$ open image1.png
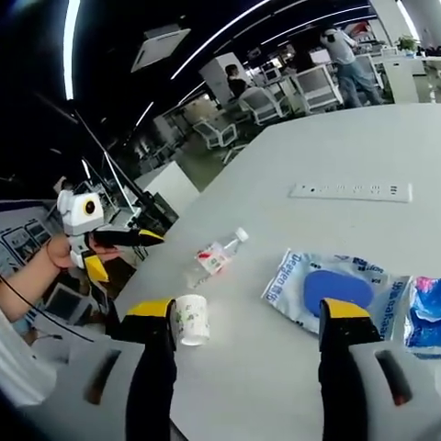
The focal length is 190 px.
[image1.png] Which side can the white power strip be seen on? right
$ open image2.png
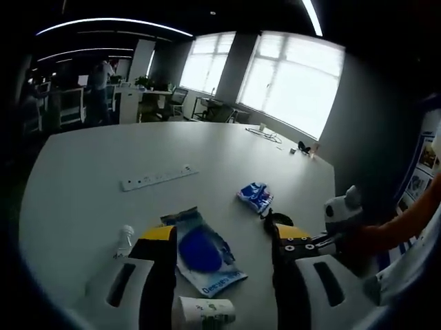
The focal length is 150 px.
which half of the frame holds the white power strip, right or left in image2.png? left
